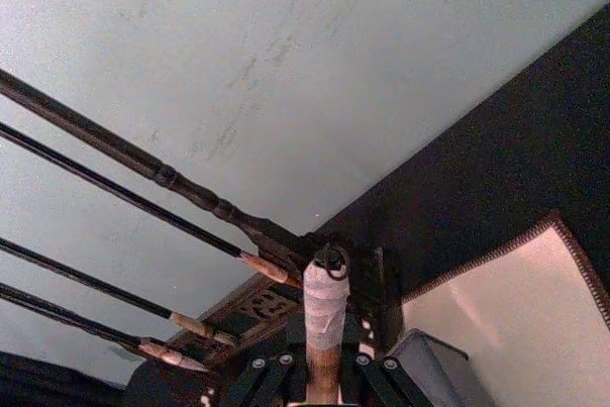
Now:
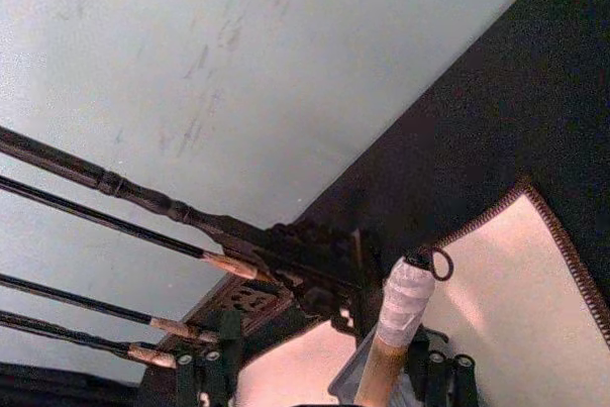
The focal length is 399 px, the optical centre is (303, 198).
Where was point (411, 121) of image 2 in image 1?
[438, 151]
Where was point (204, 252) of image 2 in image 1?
[241, 252]
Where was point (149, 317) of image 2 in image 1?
[169, 312]
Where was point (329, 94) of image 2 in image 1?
[363, 116]
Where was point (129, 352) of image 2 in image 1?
[140, 346]
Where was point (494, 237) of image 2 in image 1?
[518, 266]
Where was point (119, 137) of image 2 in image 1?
[154, 135]
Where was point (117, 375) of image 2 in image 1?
[103, 373]
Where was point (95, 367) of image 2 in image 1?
[82, 362]
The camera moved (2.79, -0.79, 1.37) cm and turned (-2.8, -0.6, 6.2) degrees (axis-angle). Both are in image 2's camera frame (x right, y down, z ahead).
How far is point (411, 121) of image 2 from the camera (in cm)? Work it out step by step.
In image 1: (438, 151)
Lens distortion: small
With the camera's turn undone = (438, 151) rotated by (2.8, 0.6, -6.2) degrees = (437, 116)
Disparity in x = 437 − 411 = 26 px
Pixels from centre = 437 − 303 = 134 px
Depth = (focal length × move right − pixels from centre × move ahead) ÷ disparity = (399 × 2.79 − 134 × 1.37) ÷ 26 = (1113.21 − 183.58) ÷ 26 = 929.63 ÷ 26 = 35.8 cm
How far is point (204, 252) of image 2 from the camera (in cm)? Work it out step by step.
In image 1: (241, 252)
Lens distortion: small
With the camera's turn undone = (241, 252) rotated by (2.8, 0.6, -6.2) degrees = (251, 238)
Disparity in x = 251 − 204 = 47 px
Pixels from centre = 251 − 303 = -52 px
Depth = (focal length × move right − pixels from centre × move ahead) ÷ disparity = (399 × 2.79 − (-52) × 1.37) ÷ 47 = (1113.21 − (-71.24)) ÷ 47 = 1184.45 ÷ 47 = 25.2 cm
